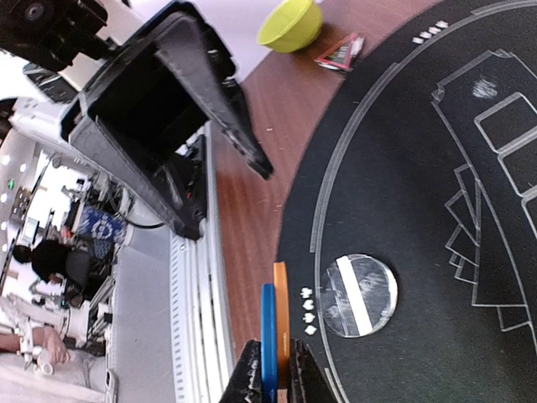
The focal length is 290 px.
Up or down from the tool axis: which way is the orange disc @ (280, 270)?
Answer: You'd move up.
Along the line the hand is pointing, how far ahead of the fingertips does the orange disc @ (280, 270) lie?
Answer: That'd be 1.5 centimeters.
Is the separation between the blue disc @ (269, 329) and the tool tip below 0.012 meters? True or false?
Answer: False.
